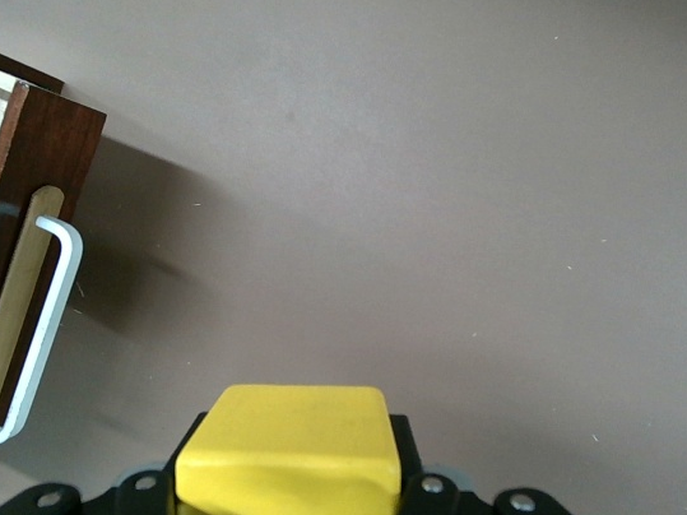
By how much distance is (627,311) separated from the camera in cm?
40.4

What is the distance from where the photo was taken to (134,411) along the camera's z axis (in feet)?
1.585

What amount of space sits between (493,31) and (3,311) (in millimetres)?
431

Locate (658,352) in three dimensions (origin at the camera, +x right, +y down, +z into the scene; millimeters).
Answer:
(257, 78, 401)

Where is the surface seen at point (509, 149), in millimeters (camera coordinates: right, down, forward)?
(139, -90, 415)

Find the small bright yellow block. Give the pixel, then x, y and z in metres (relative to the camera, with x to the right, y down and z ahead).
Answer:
(283, 465), at (-0.013, 0.046, 0.107)

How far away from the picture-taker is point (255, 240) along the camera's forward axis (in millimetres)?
455

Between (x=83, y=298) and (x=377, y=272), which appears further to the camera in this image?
(x=83, y=298)

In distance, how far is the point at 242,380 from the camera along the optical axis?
1.519ft

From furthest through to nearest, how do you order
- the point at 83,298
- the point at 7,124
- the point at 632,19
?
the point at 83,298, the point at 632,19, the point at 7,124

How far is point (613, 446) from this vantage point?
410mm

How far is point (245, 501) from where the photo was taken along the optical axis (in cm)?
10.8

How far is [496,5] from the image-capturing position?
412mm

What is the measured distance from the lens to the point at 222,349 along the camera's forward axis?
46.5 cm

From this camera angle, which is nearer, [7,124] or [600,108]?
[7,124]

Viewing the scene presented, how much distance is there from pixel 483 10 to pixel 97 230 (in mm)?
408

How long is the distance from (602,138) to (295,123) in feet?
0.850

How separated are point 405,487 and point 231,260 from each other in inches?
14.50
